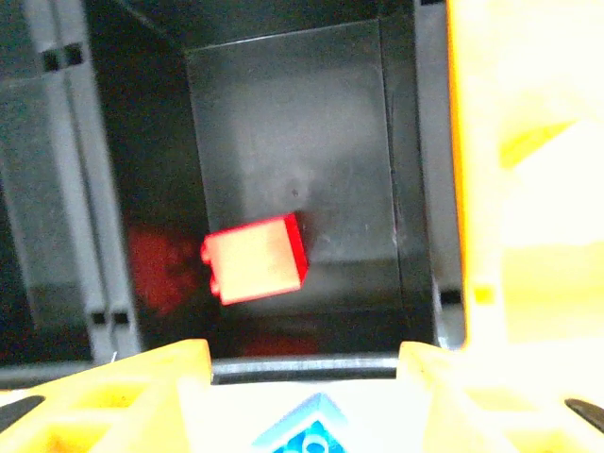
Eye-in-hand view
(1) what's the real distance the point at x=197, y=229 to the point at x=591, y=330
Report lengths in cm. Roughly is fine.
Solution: About 20 centimeters
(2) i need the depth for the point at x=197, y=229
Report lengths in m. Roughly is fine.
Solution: About 0.19 meters
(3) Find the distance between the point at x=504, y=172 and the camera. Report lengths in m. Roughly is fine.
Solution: About 0.18 meters
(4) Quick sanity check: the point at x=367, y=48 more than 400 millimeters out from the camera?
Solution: No
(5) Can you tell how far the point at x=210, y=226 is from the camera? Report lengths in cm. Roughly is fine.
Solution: About 20 centimeters
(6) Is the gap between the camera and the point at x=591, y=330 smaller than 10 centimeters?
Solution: No
